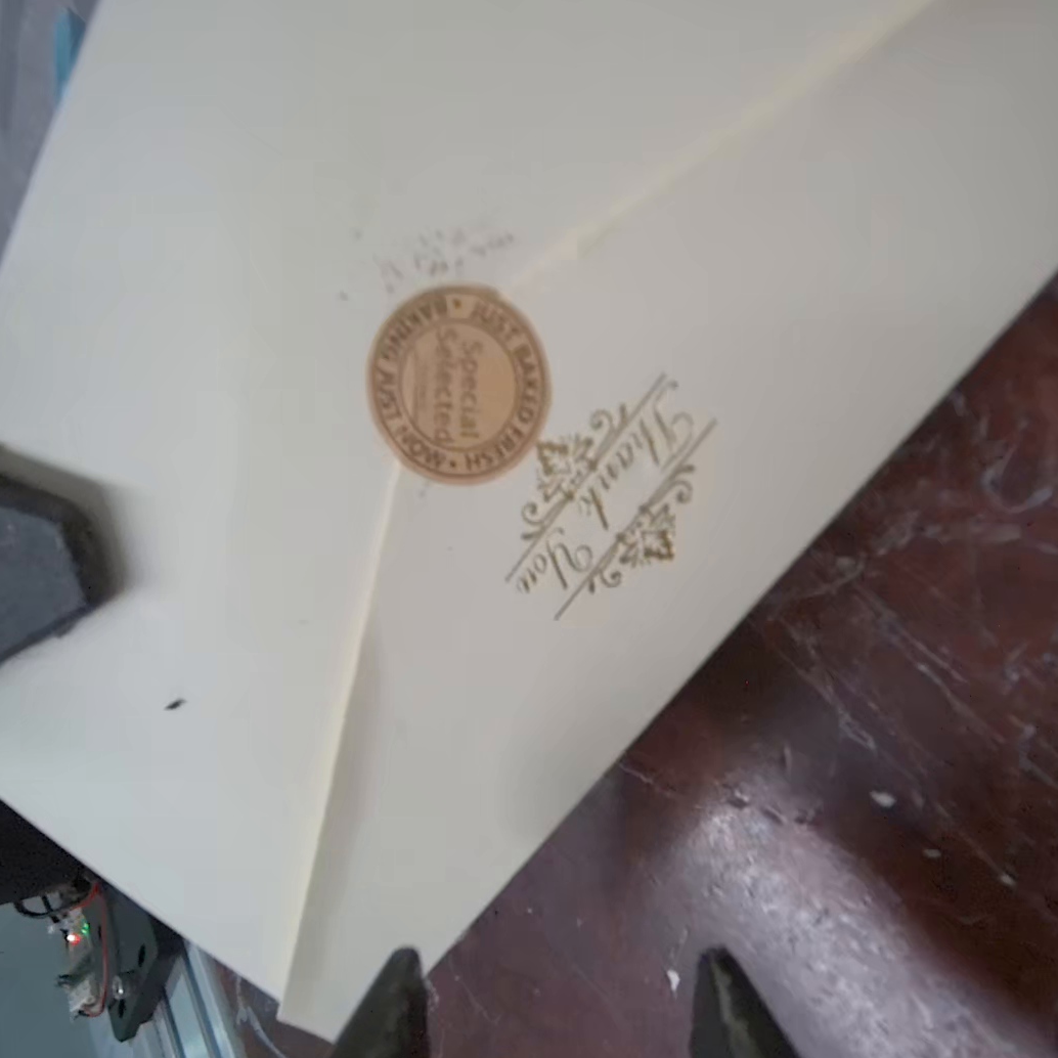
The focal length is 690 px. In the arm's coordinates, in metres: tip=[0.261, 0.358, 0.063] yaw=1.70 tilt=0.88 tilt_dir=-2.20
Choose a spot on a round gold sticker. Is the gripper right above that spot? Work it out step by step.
Round gold sticker: pixel (457, 371)
Going straight down, the gripper lands at: (740, 881)
Offset right in the picture ≈ -0.004 m
Offset up in the picture ≈ 0.076 m
Picture right, in the arm's axes = (cos(yaw), sin(yaw)) = (cos(1.70), sin(1.70)) = (-0.129, 0.992)
Picture up, in the arm's axes = (-sin(yaw), cos(yaw)) = (-0.992, -0.129)
Move = offset right × picture right + offset up × picture up = -0.004 × (-0.129, 0.992) + 0.076 × (-0.992, -0.129) = (-0.075, -0.014) m
Goal = tip + move = (0.261, 0.358) + (-0.075, -0.014) = (0.186, 0.344) m
Length of the move = √((-0.075)² + (-0.014)²) = 0.076 m
Lined up (within 0.02 m)? 0.076 ≥ 0.02, so no
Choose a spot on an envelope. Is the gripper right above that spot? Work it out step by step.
Envelope: pixel (498, 282)
Going straight down, the gripper lands at: (740, 881)
Offset right in the picture ≈ 0.003 m
Offset up in the picture ≈ 0.086 m
Picture right, in the arm's axes = (cos(yaw), sin(yaw)) = (cos(1.70), sin(1.70)) = (-0.129, 0.992)
Picture up, in the arm's axes = (-sin(yaw), cos(yaw)) = (-0.992, -0.129)
Move = offset right × picture right + offset up × picture up = 0.003 × (-0.129, 0.992) + 0.086 × (-0.992, -0.129) = (-0.086, -0.008) m
Goal = tip + move = (0.261, 0.358) + (-0.086, -0.008) = (0.175, 0.350) m
Length of the move = √((-0.086)² + (-0.008)²) = 0.086 m
Lined up (within 0.02 m)? 0.086 ≥ 0.02, so no
